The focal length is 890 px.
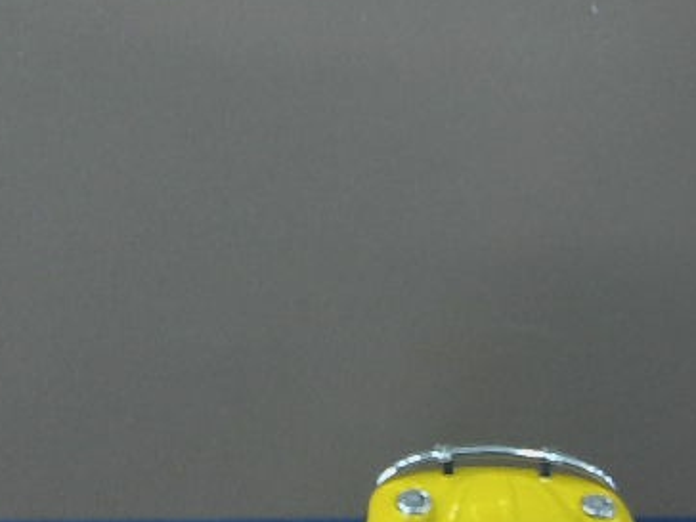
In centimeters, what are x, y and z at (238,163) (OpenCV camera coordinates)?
(-2.4, -2.2, 19.8)

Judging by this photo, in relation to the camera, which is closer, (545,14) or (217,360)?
(217,360)

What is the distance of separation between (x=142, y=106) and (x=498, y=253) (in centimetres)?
8.5

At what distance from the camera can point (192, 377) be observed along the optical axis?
0.610ft

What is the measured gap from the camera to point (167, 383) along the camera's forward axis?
18.5 cm

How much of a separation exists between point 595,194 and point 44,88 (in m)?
0.125

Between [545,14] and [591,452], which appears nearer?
[591,452]

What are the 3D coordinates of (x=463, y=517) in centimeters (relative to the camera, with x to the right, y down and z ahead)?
(1.8, 4.0, 14.0)

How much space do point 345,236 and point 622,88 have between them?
0.252ft

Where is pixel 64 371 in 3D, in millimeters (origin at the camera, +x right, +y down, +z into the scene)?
(-57, 22, 185)

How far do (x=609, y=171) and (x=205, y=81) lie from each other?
0.095 m

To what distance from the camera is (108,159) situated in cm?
19.6

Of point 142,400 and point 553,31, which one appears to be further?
point 553,31

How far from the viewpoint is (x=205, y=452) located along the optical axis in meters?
0.182

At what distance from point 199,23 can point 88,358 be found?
3.09 inches

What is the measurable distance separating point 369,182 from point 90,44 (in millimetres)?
69

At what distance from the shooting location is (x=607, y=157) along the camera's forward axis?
20.3 centimetres

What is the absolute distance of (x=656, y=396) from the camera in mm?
191

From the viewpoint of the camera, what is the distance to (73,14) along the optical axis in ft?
0.668

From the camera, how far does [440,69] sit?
206mm

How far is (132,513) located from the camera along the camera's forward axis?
179 millimetres
